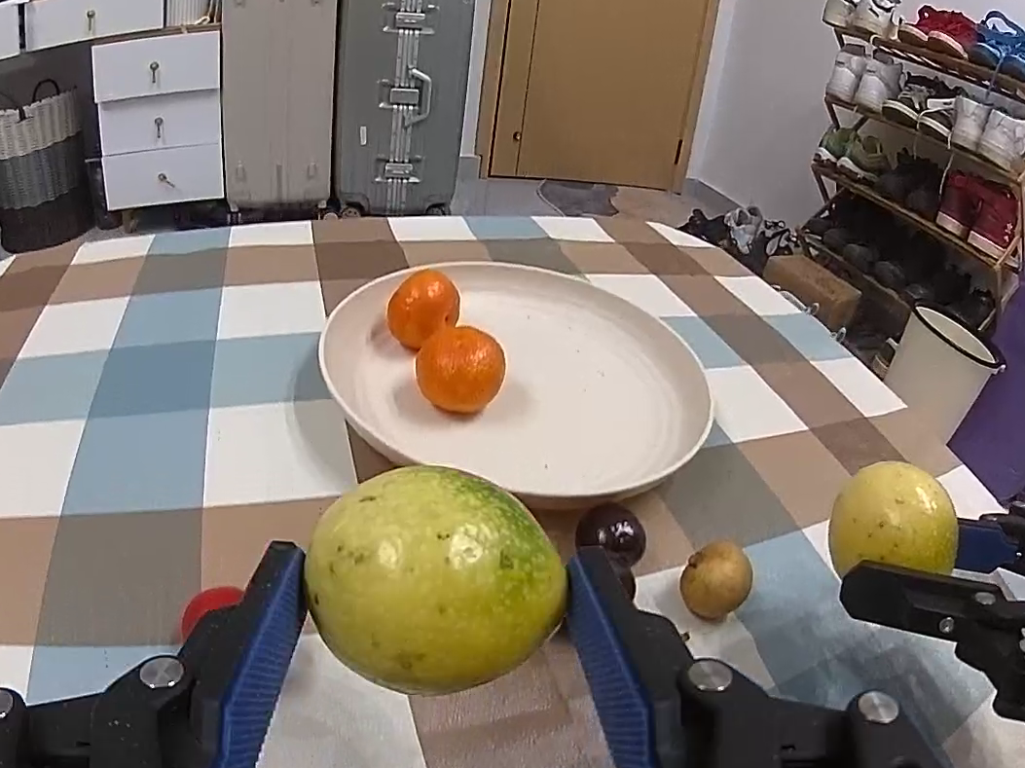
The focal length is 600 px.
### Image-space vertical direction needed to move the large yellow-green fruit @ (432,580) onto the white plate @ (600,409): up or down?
up

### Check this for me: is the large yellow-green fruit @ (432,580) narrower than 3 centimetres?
nope

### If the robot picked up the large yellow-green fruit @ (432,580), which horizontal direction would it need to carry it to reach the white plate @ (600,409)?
right

